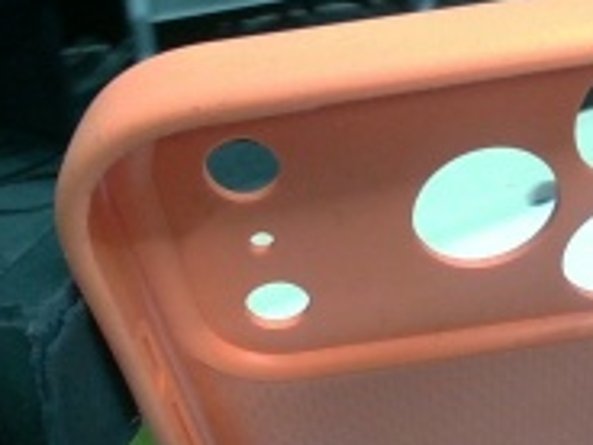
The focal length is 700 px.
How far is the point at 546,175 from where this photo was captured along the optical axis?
502 millimetres

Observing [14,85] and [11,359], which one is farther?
[14,85]

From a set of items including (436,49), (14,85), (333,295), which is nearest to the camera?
(436,49)

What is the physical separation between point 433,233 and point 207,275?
396 millimetres

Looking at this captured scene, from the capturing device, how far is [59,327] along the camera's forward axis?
0.239ft

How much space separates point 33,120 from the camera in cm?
148.4

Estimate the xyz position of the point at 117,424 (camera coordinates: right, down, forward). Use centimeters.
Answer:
(-2.0, 2.3, 8.5)

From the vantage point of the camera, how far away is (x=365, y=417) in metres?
0.09

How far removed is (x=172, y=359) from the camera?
82mm

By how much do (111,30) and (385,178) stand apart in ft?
6.19

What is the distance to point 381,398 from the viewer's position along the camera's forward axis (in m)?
0.09

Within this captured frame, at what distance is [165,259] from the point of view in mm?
77

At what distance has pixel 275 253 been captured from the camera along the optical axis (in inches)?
3.00

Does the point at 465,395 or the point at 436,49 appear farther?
the point at 465,395

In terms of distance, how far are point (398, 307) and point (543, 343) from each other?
18 mm

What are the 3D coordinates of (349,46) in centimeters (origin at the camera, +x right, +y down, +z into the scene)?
(0.5, -1.5, 5.9)

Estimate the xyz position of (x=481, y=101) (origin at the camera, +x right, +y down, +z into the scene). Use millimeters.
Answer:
(17, -11, 63)

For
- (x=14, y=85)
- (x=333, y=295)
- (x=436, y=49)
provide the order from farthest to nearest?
(x=14, y=85) > (x=333, y=295) > (x=436, y=49)

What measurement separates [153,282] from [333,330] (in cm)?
2.1

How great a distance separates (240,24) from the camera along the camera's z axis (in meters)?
2.18

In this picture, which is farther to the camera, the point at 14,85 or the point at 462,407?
the point at 14,85
